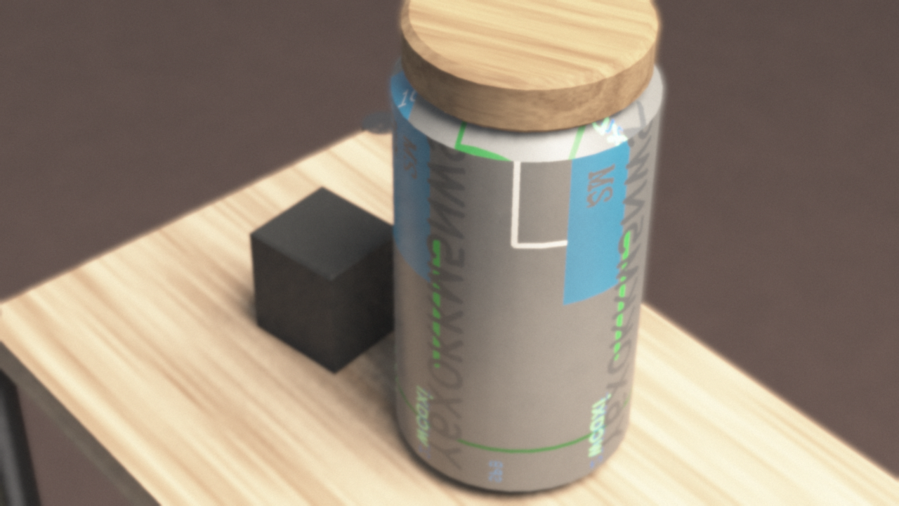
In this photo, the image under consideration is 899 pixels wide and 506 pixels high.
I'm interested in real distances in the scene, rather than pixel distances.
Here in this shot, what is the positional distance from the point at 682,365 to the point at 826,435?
48mm

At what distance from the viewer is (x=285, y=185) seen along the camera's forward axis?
0.580 meters

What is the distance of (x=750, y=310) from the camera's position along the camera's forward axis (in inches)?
90.74

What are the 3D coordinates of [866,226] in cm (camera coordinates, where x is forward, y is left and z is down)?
(244.8, -59.1, -3.7)

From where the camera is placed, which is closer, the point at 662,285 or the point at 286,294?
the point at 286,294

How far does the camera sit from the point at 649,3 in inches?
16.27

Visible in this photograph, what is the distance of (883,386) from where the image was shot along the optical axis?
2.192 m

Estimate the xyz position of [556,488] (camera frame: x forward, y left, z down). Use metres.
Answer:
(0.473, -0.029, 0.064)

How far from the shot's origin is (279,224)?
0.502 m

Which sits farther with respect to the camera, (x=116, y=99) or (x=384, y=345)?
(x=116, y=99)

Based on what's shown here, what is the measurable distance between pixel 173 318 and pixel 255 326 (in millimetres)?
25

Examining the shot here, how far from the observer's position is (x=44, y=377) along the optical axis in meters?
0.506

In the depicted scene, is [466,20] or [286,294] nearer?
[466,20]

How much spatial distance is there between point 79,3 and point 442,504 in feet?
8.406

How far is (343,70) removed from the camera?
275.2cm

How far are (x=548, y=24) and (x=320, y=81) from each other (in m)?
2.346

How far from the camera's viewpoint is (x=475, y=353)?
1.429ft
